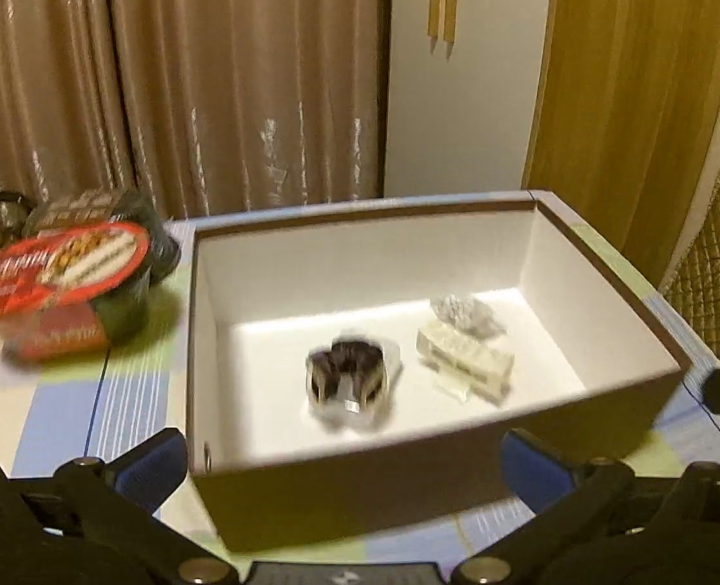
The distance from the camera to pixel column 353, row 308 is 19.3 inches.
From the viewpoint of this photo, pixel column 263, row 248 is 16.8 inches away.
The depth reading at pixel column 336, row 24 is 49.8 inches.
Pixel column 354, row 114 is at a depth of 56.9 inches.
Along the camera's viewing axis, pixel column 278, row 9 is 47.7 inches out.
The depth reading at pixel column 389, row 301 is 19.6 inches.
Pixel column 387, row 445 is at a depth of 9.2 inches.
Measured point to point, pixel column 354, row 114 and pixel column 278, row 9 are 16.3 inches apart.
